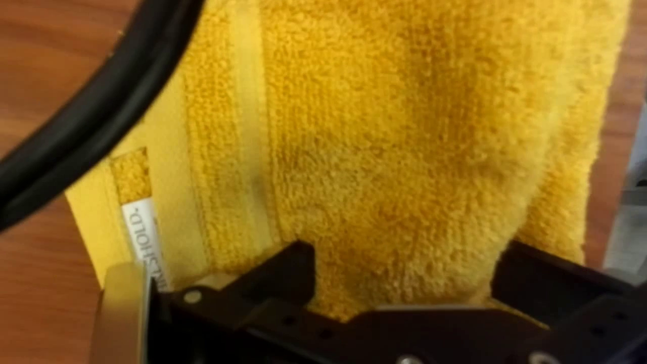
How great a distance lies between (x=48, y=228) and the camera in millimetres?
156

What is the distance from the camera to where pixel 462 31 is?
0.381 feet

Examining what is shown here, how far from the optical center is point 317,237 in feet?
0.460

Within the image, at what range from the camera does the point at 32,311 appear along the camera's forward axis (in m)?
0.161

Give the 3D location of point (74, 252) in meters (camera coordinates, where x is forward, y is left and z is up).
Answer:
(0.159, 0.107, -0.029)

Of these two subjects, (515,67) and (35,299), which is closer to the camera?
(515,67)

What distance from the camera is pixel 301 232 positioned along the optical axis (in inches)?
5.53

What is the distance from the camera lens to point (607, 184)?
0.182m

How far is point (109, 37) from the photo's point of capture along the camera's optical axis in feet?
0.467

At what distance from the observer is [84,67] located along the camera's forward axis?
0.471ft

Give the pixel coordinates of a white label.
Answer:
(143, 235)

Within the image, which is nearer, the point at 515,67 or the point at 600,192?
the point at 515,67

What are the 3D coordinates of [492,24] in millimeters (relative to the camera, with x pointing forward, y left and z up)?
(114, -51, 49)

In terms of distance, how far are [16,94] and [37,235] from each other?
58mm

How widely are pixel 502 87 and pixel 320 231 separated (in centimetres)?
7.9

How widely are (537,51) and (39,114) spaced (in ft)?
0.594
